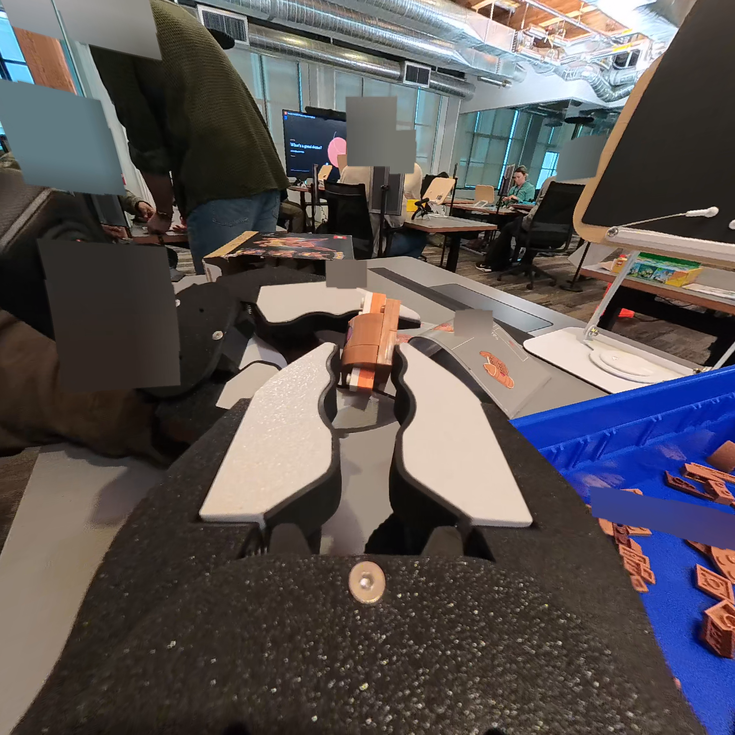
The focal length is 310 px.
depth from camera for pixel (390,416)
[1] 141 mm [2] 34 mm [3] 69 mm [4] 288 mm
[1] 141 mm

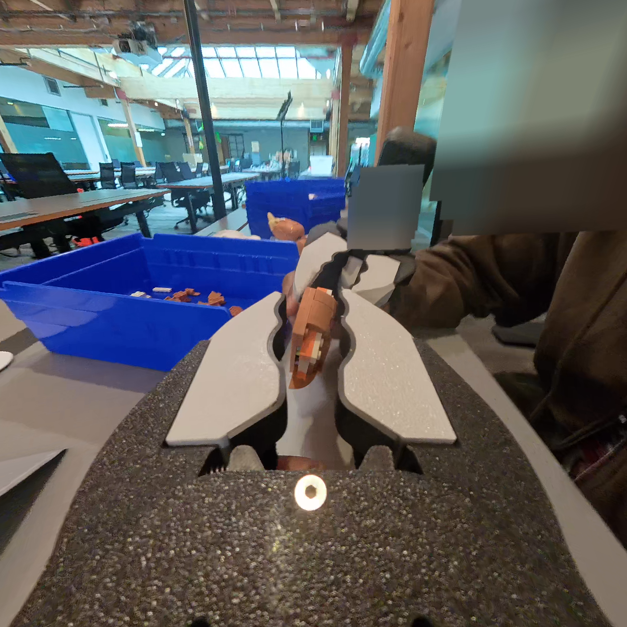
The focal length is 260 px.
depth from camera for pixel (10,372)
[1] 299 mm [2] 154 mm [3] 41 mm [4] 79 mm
[1] 299 mm

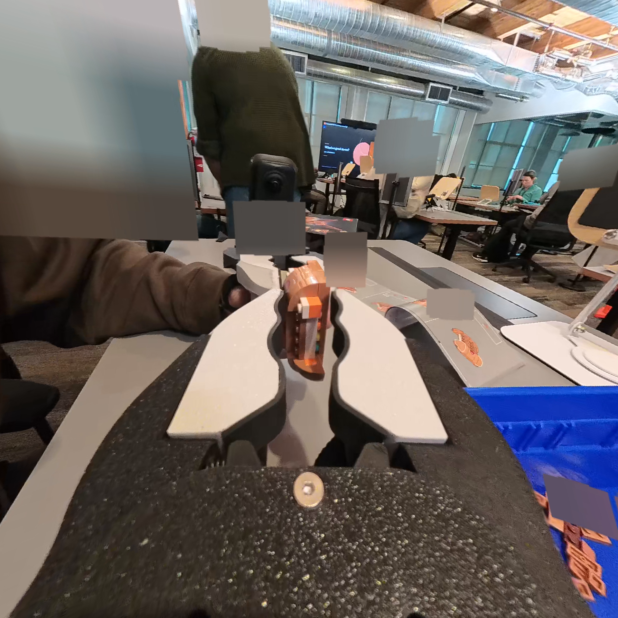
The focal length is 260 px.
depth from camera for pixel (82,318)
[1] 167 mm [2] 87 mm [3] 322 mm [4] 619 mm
[3] 322 mm

